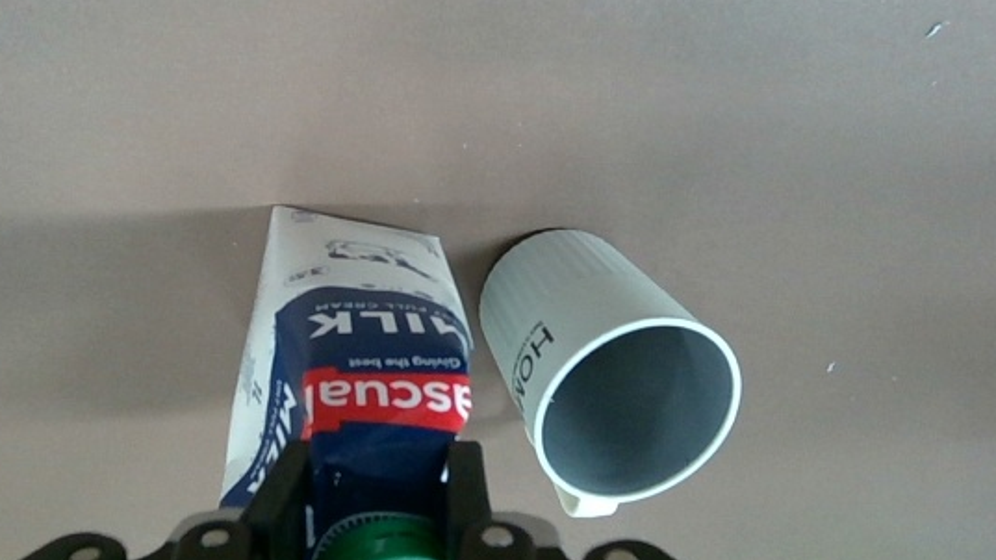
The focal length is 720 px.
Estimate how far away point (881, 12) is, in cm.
33.0
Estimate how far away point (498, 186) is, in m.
0.33
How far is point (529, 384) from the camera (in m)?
0.28
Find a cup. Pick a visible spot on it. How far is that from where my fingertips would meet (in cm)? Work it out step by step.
Where the fingertips would meet: pixel (378, 509), depth ≈ 16.4 cm
Cup: pixel (622, 355), depth ≈ 33.8 cm
Ahead = object depth - fingertip depth = 33.8 - 16.4 = 17.4 cm
Right of the fingertips ≈ 10.4 cm
Down from the fingertips ≈ -0.7 cm
Distance = √(ahead² + right² + down²) = √(17.4² + 10.4² + (-0.7)²) = 20.3 cm
